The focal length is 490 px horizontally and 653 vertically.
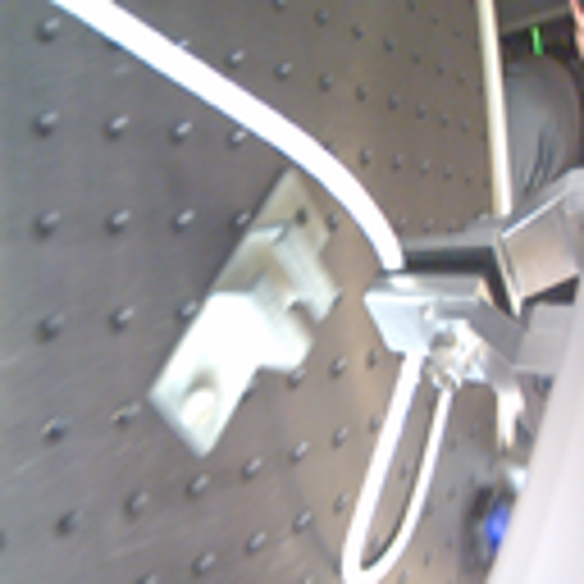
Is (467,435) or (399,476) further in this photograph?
(467,435)

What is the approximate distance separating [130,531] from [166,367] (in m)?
0.049

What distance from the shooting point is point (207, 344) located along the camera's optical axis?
0.611 ft

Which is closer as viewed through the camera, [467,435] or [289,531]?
[289,531]

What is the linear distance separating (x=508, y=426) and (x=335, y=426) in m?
0.187

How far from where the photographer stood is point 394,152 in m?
0.262

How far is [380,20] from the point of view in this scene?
0.257 metres

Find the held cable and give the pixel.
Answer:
[253, 116]

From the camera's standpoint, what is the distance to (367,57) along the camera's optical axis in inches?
9.82

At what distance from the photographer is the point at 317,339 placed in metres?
0.224

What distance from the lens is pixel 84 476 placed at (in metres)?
0.158

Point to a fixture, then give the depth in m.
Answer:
(239, 344), 0.193 m

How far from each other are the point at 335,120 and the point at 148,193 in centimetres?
10.3

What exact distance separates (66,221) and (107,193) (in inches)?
0.67

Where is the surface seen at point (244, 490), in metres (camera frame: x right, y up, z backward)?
(-0.019, -0.062, -0.199)

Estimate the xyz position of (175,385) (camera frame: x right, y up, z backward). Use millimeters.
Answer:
(-43, -25, -178)

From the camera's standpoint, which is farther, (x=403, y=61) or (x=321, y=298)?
(x=403, y=61)

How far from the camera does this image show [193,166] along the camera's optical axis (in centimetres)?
18.6

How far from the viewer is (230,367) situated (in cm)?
19.2
